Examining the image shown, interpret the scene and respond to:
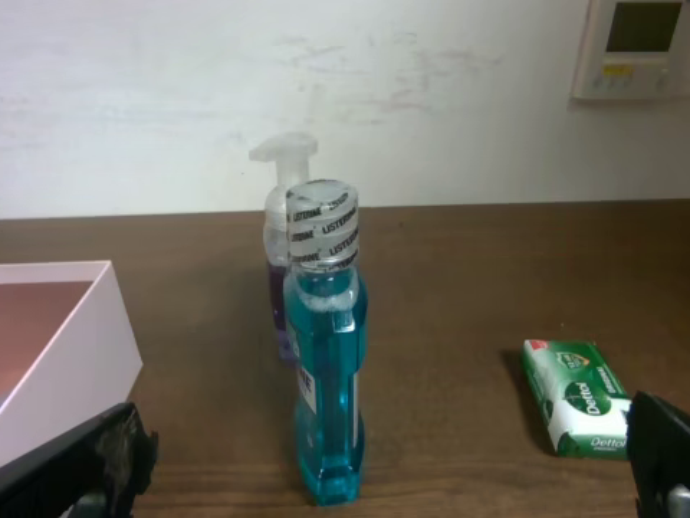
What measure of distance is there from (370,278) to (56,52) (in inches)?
16.94

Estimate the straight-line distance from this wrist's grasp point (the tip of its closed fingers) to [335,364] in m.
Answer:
0.119

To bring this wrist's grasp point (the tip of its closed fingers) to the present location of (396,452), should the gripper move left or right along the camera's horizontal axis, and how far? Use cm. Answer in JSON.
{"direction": "right", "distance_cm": 2.8}

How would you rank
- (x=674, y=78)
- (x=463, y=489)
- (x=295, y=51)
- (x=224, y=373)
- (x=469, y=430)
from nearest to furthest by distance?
(x=463, y=489) → (x=469, y=430) → (x=224, y=373) → (x=295, y=51) → (x=674, y=78)

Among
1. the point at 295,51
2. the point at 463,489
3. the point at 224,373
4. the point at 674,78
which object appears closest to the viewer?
the point at 463,489

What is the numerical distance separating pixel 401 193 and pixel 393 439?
0.399 metres

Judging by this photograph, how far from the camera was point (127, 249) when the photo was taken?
1.771 feet

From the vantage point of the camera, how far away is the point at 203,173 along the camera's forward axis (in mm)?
607

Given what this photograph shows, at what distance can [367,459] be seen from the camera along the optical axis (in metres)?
0.286

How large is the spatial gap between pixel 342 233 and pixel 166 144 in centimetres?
46.5

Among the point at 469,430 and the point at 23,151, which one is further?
the point at 23,151

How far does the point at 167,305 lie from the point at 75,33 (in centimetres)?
32.9

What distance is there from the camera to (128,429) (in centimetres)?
8.9

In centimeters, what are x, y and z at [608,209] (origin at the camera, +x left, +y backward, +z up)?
(-36.8, -63.0, 6.9)

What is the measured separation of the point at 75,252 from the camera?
1.754ft

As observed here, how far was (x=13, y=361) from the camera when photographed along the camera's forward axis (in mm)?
358

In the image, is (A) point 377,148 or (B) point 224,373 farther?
(A) point 377,148

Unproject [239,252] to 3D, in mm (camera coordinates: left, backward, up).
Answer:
(117, -529, 7)

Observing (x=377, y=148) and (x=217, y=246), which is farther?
(x=377, y=148)

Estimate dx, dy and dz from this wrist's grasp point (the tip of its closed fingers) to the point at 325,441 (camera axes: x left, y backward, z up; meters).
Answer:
(0.014, -0.146, -0.059)

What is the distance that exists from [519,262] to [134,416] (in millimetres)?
470

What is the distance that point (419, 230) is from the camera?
0.571 metres

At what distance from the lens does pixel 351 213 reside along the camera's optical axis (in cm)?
19.7

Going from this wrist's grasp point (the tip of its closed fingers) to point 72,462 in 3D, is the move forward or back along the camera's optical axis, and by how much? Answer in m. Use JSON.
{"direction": "back", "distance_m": 0.021}

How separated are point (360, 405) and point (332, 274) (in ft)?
0.509

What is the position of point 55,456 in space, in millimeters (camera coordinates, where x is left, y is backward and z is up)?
(44, -72, -30)

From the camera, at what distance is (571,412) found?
0.276m
